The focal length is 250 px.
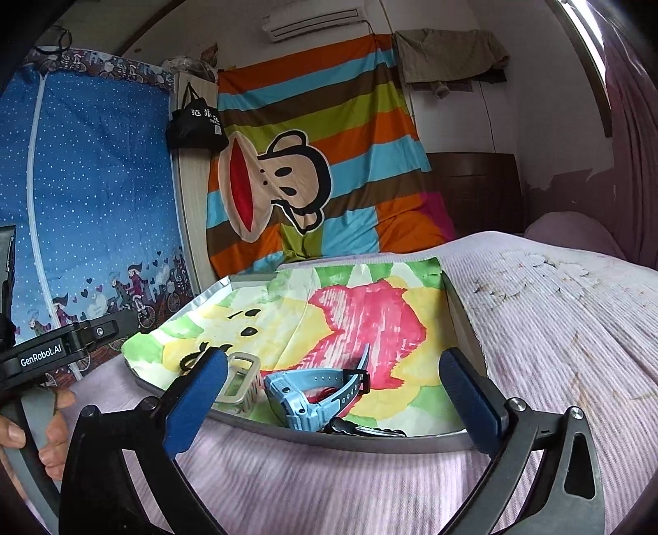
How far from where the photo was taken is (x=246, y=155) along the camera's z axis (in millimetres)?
1314

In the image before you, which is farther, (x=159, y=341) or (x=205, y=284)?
(x=205, y=284)

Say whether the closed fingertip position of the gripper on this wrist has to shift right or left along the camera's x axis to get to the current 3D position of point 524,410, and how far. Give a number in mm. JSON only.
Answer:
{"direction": "right", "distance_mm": 62}

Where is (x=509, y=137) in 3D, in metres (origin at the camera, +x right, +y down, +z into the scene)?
(1.176, -0.919, 1.160)

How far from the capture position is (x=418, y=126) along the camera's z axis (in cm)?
134.2

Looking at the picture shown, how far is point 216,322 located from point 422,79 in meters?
1.710

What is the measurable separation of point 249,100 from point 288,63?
389 millimetres

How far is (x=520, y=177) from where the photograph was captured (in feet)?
4.035

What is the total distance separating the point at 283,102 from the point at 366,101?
1.758 ft

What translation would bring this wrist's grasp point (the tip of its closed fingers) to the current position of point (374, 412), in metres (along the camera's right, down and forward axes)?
(0.033, 0.069, 0.047)

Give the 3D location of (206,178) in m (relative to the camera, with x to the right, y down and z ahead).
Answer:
(-0.735, -0.587, 1.289)

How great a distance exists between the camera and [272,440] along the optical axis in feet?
0.510

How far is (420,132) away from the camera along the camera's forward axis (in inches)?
53.03

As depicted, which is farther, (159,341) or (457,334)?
(159,341)

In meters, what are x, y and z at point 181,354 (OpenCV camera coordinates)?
(-0.184, 0.095, 0.262)

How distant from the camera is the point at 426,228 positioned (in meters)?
1.125

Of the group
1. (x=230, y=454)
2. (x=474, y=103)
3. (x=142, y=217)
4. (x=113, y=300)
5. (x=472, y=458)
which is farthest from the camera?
(x=474, y=103)

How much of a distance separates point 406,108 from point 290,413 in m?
1.703

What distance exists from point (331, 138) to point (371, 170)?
350 mm

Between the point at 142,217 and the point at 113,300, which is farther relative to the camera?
the point at 142,217

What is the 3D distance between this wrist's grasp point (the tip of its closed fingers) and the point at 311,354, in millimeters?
134

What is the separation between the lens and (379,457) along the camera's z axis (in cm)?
13.4

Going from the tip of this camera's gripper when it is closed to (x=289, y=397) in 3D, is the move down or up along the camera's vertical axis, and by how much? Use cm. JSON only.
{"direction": "down", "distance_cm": 4.2}

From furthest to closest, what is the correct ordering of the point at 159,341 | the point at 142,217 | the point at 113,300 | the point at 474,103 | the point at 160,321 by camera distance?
the point at 474,103
the point at 160,321
the point at 142,217
the point at 113,300
the point at 159,341

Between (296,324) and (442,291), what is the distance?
0.623 feet

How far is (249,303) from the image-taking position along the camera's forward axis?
0.371 metres

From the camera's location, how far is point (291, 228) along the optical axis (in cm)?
127.8
